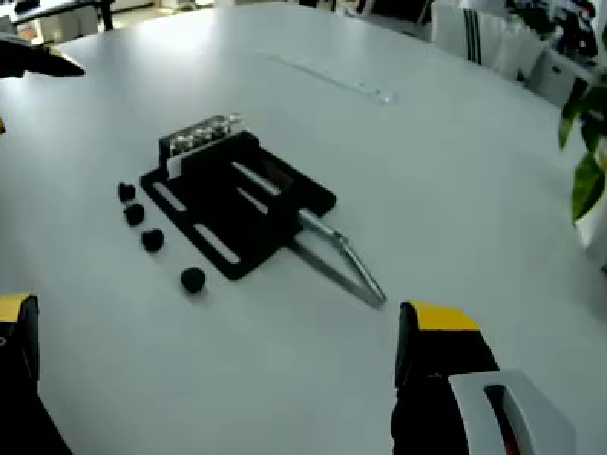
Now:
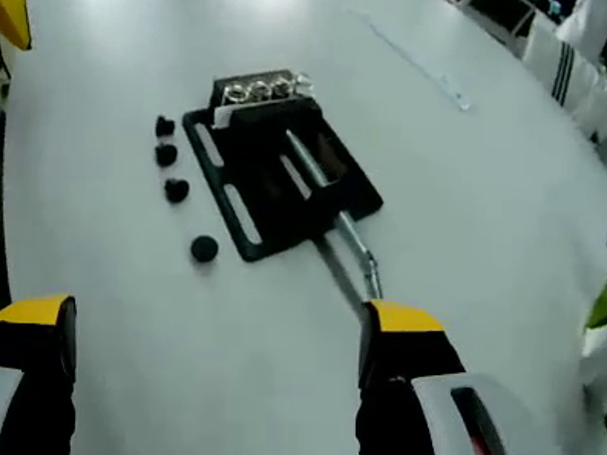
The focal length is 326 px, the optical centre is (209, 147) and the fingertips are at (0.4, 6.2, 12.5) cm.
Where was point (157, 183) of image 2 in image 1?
[133, 239]
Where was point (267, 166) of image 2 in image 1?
[225, 198]
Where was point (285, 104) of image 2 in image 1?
[225, 142]
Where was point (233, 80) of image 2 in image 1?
[175, 134]
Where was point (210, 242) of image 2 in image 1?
[197, 273]
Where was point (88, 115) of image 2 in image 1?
[55, 199]
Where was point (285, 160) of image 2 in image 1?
[241, 190]
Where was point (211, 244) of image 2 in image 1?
[198, 274]
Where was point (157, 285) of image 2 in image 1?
[159, 323]
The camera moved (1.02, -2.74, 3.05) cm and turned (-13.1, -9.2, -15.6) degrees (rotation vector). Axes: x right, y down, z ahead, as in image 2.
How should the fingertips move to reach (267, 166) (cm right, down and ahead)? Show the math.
Match in image 1: (225, 198)
Lens distortion: small
With the camera's turn undone = (225, 198) rotated by (13.1, 9.2, 15.6) degrees = (273, 134)
Disparity in y = 134 - 166 = -32 px
Pixels from centre = 134 - 147 = -13 px
Depth = (focal length · move down - pixels from centre · move ahead) / disparity = (326 · (-2.74) - (-13) · 3.05) / (-32) = (-893.24 - (-39.65)) / (-32) = -853.59 / (-32) = 26.7 cm
Right of the camera = (x - centre x) · depth / focal length = (267 - 209) · 26.7 / 326 = 4.8 cm
Down from the camera = (y - centre y) · depth / focal length = (166 - 147) · 26.7 / 326 = 1.6 cm
From the fingertips = (right, down, depth) - fingertips = (4.8, 1.6, 26.7) - (0.4, 6.2, 12.5) = (4.4, -4.6, 14.2) cm
If I closed now, would that point be between the fingertips? no
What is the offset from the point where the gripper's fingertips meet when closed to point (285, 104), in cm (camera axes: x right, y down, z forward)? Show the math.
Match in image 1: (225, 142)
Lens distortion: small
With the camera's turn undone = (225, 142) rotated by (13.1, 9.2, 15.6) degrees = (290, 78)
Disparity in y = 78 - 104 = -26 px
Pixels from centre = 78 - 147 = -69 px
Depth = (focal length · move down - pixels from centre · move ahead) / disparity = (326 · (-2.74) - (-69) · 3.05) / (-26) = (-893.24 - (-210.45)) / (-26) = -682.79 / (-26) = 26.3 cm
Right of the camera ≈ 6.3 cm
Down from the camera ≈ -3.6 cm
From the fingertips = (right, down, depth) - fingertips = (6.3, -3.6, 26.3) - (0.4, 6.2, 12.5) = (5.9, -9.8, 13.8) cm
If I closed now, would that point be between the fingertips? no
